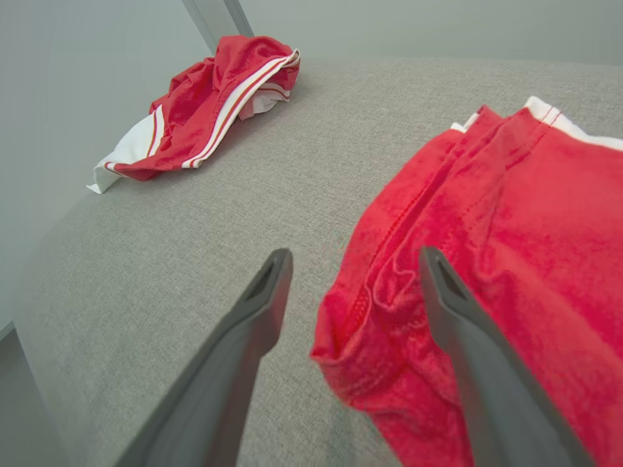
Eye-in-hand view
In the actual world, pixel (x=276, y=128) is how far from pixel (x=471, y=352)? 0.291 metres.
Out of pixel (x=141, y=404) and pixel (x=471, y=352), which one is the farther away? Pixel (x=141, y=404).
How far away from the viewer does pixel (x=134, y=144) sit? 0.390 metres.
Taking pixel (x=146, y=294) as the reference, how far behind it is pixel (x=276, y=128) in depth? 0.070 metres.
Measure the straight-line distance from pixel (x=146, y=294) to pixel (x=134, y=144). 0.223 metres.
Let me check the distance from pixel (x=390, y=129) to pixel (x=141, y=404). 0.258 metres.
